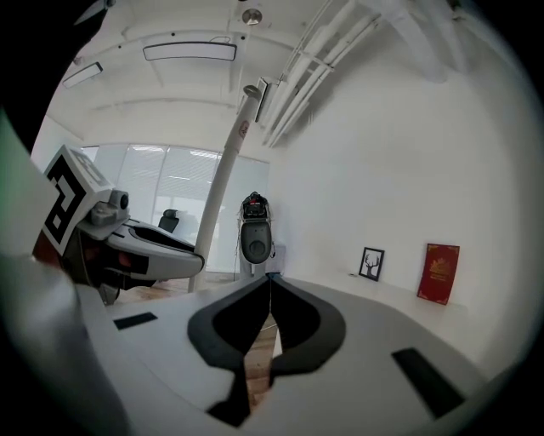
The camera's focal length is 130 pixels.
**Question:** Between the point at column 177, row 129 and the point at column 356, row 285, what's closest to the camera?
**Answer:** The point at column 356, row 285.

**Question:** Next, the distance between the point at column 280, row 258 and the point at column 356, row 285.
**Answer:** Approximately 4.9 feet.

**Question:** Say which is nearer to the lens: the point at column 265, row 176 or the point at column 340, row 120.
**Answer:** The point at column 340, row 120.

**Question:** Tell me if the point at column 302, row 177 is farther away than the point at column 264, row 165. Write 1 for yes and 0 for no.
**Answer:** 0

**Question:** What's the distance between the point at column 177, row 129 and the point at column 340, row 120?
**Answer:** Approximately 9.8 feet.

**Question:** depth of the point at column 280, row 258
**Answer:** Approximately 6.6 feet.

